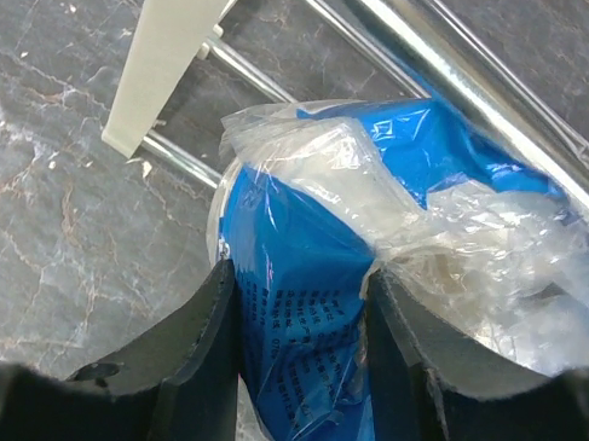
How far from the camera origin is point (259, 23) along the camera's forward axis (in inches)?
11.56

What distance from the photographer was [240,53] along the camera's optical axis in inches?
11.31

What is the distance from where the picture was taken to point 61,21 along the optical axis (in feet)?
0.829

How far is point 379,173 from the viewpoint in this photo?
0.434ft

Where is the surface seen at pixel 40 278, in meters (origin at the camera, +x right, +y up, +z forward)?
(-0.114, -0.026, 0.239)

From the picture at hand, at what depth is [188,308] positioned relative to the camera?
106mm

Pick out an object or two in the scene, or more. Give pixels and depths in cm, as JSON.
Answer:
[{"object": "blue-wrapped roll", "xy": [323, 284], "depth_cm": 12.6}, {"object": "white leg", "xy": [172, 30], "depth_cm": 13.6}]

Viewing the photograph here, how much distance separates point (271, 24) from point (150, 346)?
24.8cm

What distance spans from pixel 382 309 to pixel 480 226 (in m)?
0.045

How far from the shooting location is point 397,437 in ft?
0.301

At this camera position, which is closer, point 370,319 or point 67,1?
point 370,319

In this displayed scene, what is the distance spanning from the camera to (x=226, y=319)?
0.105m

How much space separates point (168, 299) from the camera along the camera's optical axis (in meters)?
0.260

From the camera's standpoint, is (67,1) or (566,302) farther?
(67,1)

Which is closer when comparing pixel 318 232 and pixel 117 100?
pixel 318 232

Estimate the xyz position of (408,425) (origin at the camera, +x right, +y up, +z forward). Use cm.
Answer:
(1.8, -3.2, 8.1)

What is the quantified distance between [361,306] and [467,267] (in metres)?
0.030

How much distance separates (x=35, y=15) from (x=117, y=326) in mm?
153
